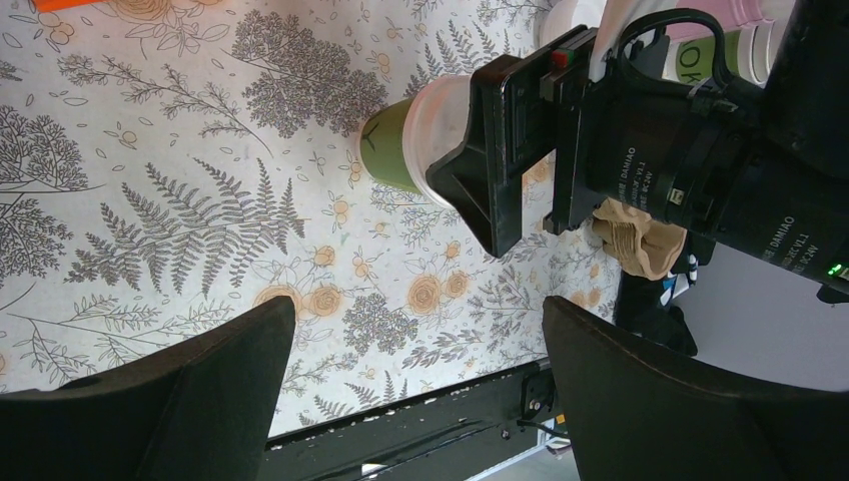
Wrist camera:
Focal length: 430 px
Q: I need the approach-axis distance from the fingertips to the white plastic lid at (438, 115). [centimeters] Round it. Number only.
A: 15
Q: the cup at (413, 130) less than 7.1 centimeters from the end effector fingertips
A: Nope.
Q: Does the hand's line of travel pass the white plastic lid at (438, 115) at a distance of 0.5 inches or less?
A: Nope.
